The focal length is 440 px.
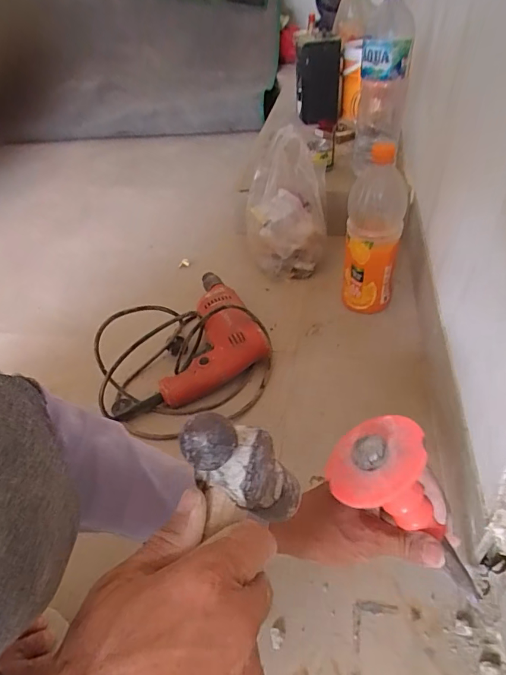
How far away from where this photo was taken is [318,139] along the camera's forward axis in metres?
1.19

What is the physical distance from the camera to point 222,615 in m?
0.18

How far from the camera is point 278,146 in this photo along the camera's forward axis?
0.77 metres

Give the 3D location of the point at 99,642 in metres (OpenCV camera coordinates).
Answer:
(-0.058, 0.115, 0.167)

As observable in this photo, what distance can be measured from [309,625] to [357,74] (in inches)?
52.52

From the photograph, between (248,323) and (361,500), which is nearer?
(361,500)

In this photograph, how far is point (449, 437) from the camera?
1.643 ft

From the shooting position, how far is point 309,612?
0.42 metres

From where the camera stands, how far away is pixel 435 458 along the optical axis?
0.51m

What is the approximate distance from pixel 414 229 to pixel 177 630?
0.93 meters

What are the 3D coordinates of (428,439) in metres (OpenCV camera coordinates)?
(0.214, 0.124, 0.539)

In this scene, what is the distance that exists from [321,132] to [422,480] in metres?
1.09

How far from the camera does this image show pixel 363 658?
39.3 cm

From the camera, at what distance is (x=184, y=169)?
49.12 inches

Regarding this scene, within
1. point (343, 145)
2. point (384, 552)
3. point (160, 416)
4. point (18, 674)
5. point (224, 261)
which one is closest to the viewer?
point (384, 552)

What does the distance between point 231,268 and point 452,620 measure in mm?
632

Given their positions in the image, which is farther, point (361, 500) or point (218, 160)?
point (218, 160)

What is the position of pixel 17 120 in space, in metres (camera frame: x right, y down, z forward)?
(-0.811, -0.745, 1.524)

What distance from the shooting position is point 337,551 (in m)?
0.33

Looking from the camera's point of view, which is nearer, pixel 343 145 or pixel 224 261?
pixel 224 261

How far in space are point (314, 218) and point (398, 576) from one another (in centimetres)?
58.8

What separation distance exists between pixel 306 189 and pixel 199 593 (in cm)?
73.7

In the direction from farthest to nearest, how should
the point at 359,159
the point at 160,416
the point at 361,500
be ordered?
1. the point at 359,159
2. the point at 160,416
3. the point at 361,500
